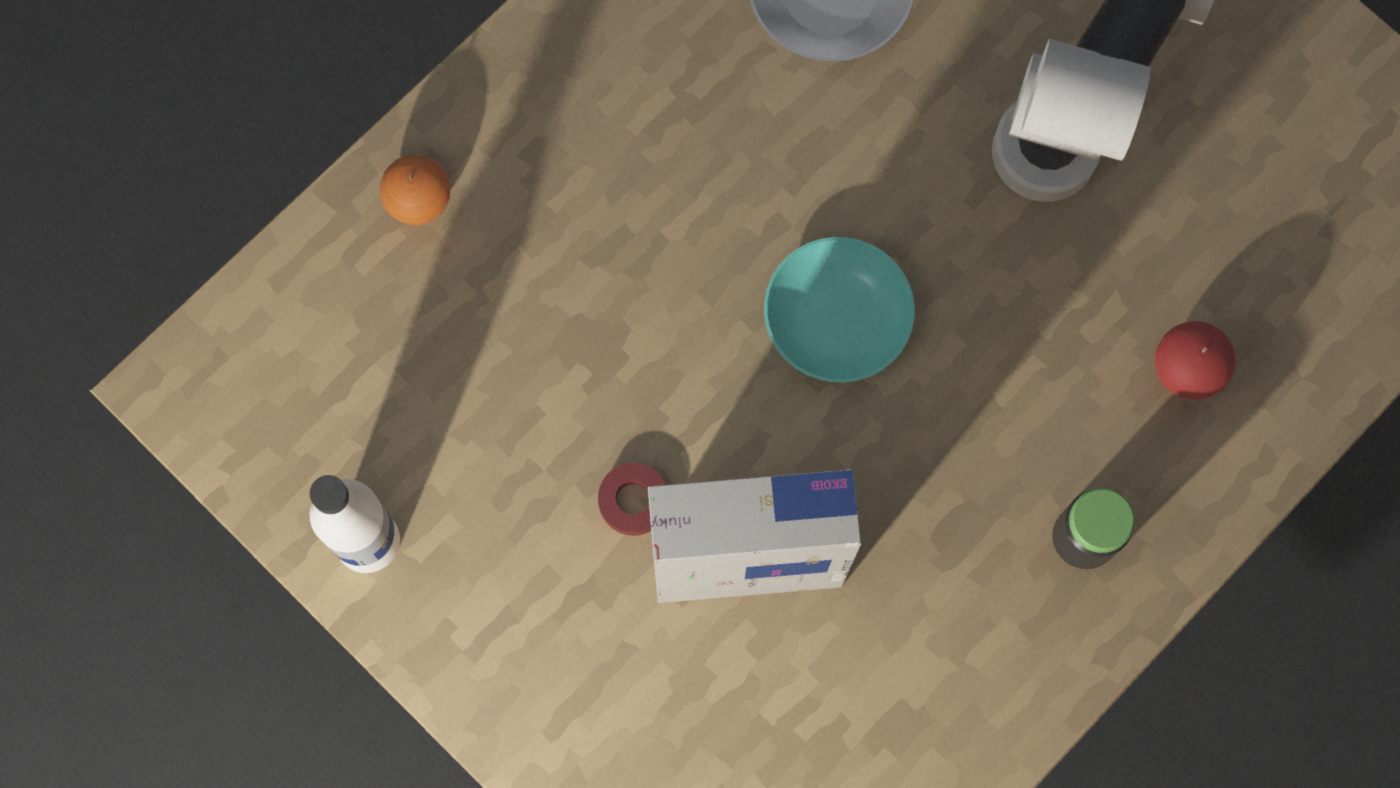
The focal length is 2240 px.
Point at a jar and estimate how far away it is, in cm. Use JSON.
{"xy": [1093, 528], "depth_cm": 195.7}
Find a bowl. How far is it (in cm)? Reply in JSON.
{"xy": [839, 309], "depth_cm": 209.8}
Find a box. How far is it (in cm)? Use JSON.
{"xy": [753, 535], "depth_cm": 180.7}
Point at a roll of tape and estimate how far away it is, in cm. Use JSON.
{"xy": [612, 490], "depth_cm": 204.2}
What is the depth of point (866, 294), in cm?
210.2
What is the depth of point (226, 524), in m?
2.05
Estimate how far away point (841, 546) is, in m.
1.81
